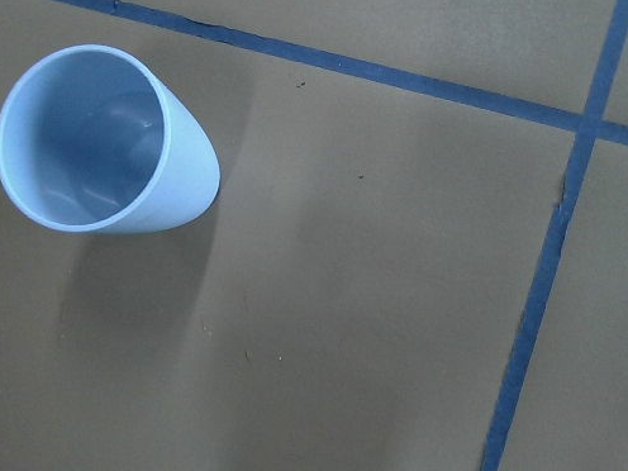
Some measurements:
- the spot at pixel (284, 277) camera depth: 33.1 cm
- viewer distance to the spot at pixel (427, 453): 31.2 cm
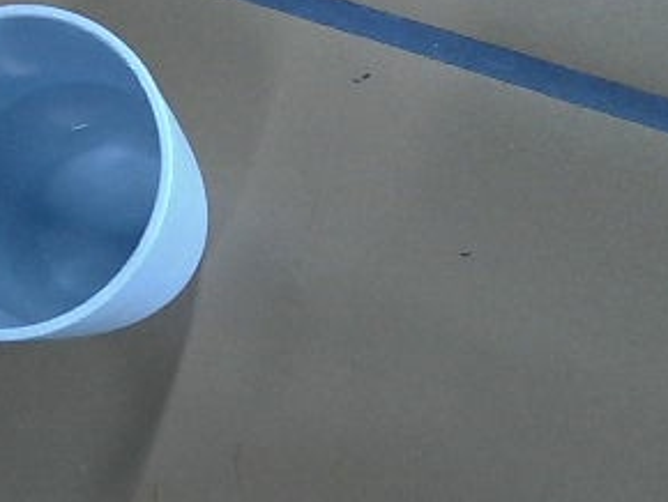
- the spot at pixel (171, 56) camera depth: 34.8 cm
- viewer distance to the spot at pixel (606, 422): 32.5 cm
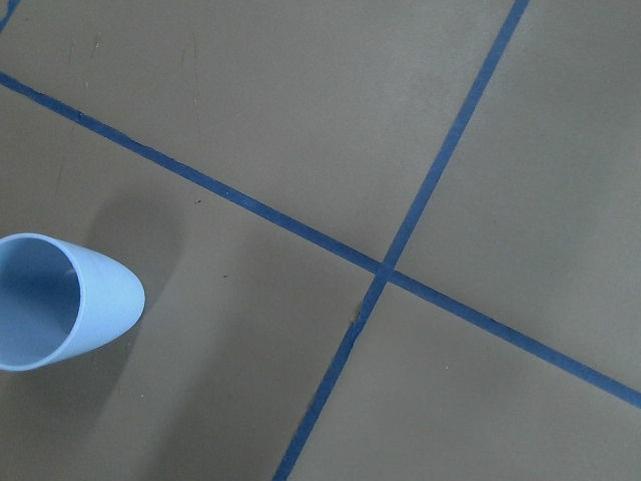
- the spot at pixel (161, 427) camera depth: 35.2 cm
- viewer distance to the spot at pixel (37, 152): 38.9 cm
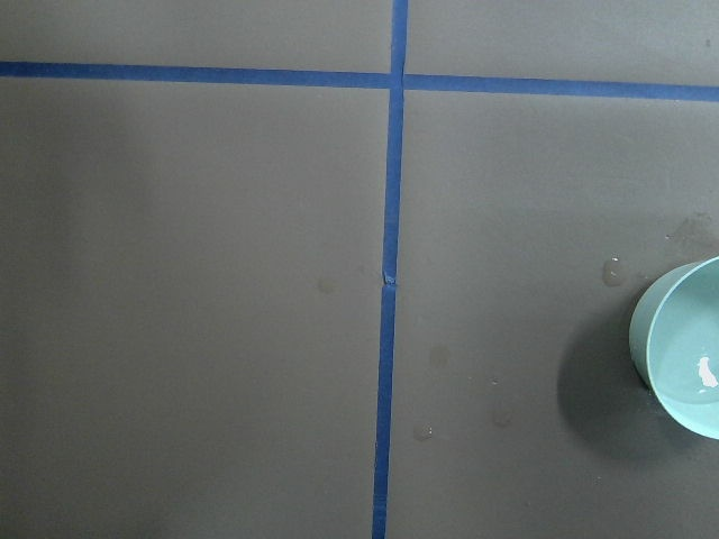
- the spot at pixel (296, 382) camera depth: 36.7 cm
- viewer distance to the spot at pixel (417, 364): 36.6 cm
